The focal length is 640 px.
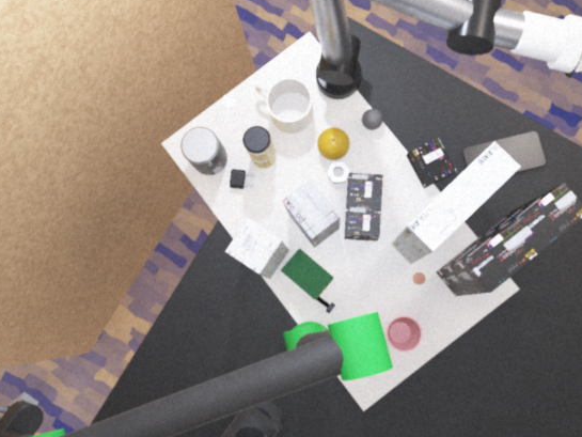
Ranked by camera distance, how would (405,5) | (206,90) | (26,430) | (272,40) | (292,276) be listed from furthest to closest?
(272,40) > (206,90) > (292,276) > (26,430) > (405,5)

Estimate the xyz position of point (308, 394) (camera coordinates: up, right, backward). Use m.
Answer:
(-0.346, 0.034, -1.256)

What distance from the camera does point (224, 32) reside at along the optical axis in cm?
176.0

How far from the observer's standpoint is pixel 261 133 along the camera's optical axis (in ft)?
3.924

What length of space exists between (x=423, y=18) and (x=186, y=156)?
0.511 metres

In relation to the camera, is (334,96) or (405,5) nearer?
(405,5)

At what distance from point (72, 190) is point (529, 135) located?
39.02 inches

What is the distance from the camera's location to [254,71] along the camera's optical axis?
217.5 centimetres

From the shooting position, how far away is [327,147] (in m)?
1.264

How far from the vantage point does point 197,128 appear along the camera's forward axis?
1230 millimetres

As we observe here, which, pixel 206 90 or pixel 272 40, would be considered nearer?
pixel 206 90

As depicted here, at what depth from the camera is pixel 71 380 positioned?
7.194ft

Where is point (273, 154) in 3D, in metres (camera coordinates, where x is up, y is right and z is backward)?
(0.127, -0.034, -1.275)

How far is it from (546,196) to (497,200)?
0.961 feet

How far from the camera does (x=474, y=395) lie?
1.235 m

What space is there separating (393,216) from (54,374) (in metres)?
1.462

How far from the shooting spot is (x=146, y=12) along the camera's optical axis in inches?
52.35
